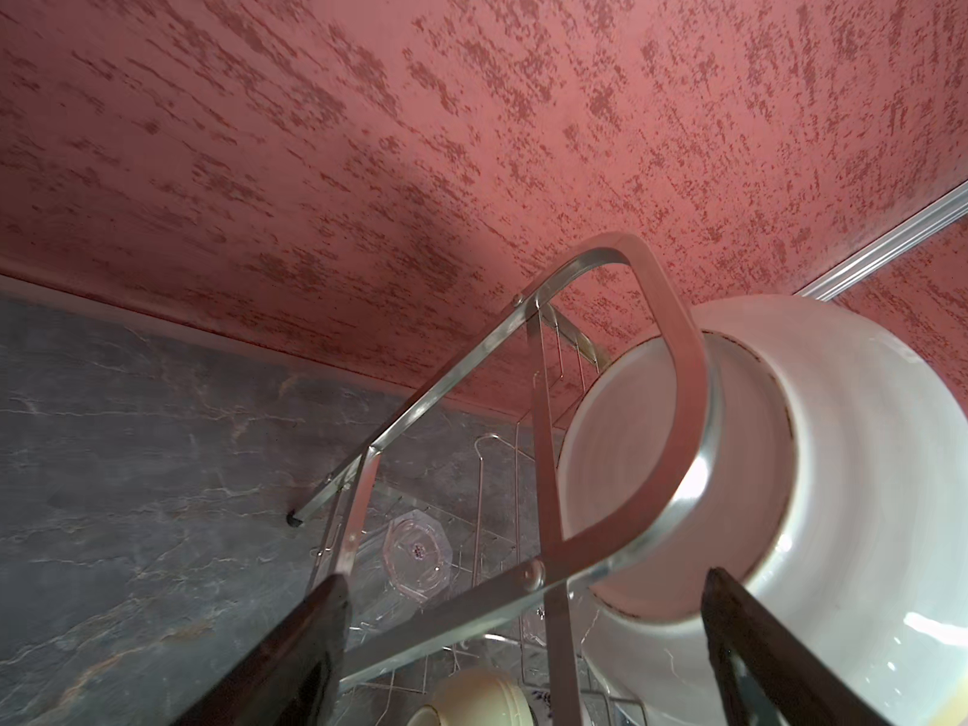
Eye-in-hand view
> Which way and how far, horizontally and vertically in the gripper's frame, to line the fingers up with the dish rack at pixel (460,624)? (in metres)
Left: 0.025 metres, down: 0.072 metres.
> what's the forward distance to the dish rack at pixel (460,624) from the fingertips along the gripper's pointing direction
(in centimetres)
4.0 centimetres.
